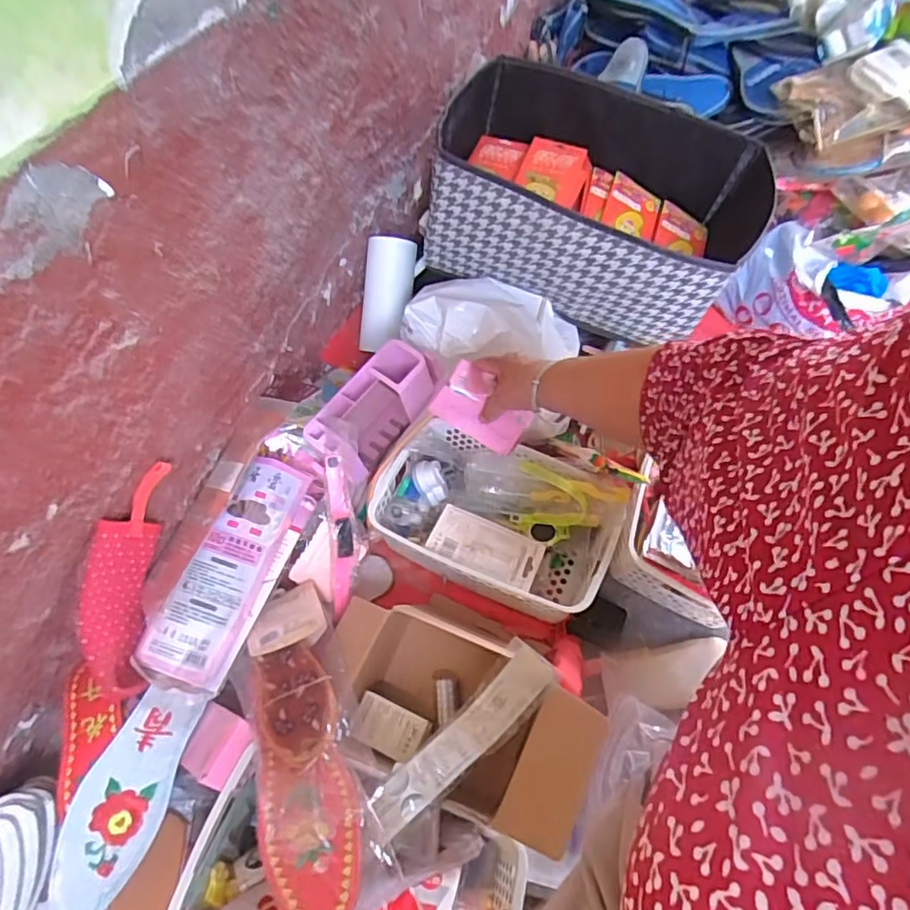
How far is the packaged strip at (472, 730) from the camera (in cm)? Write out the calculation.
Edges: (542, 657), (376, 836)
Actual size: about 24.1 cm
Size in the image = sqrt((542 - 376)^2 + (836 - 657)^2) = 244 px
Focal length: about 580 px
Distance from the camera = focal length * actual size / size in the image = 580 * 24.1 / 244 = 57.3 cm
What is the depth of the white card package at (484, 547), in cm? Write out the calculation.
Edges: (433, 527), (538, 570)
Actual size: about 14.4 cm
Size in the image = sqrt((538 - 433)^2 + (570 - 527)^2) = 113 px
Distance from the camera = focal length * actual size / size in the image = 580 * 14.4 / 113 = 73.9 cm
